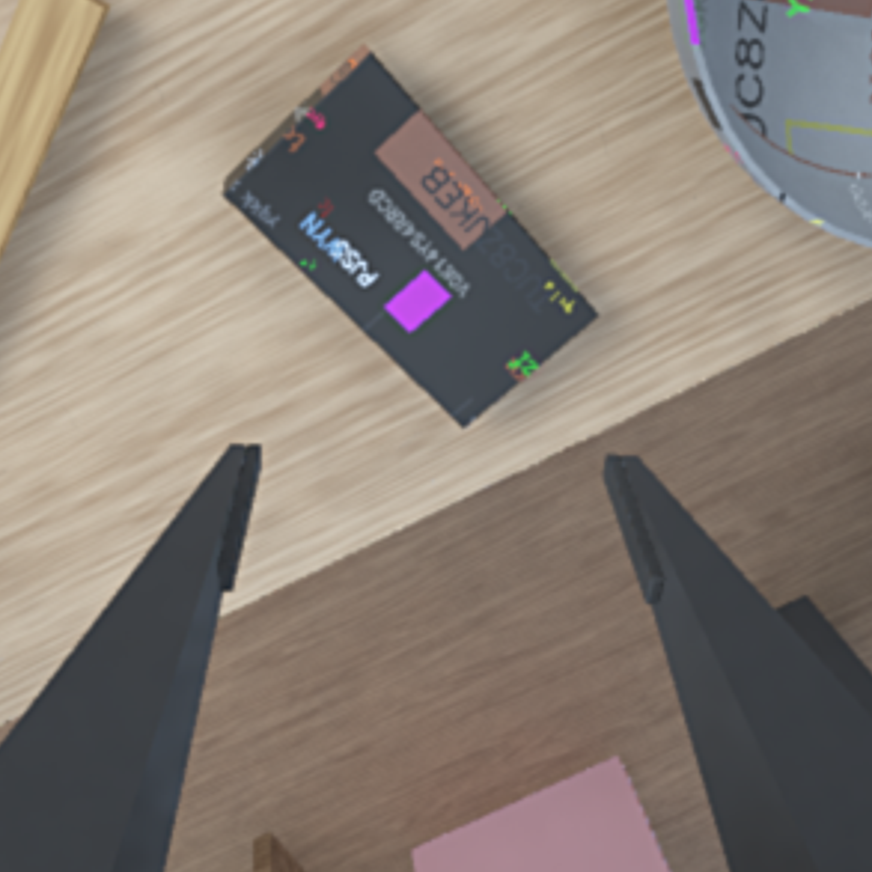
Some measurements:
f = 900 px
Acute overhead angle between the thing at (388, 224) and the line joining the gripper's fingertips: 47°
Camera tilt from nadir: 32°
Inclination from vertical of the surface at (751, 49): 57°
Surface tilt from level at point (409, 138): 0°
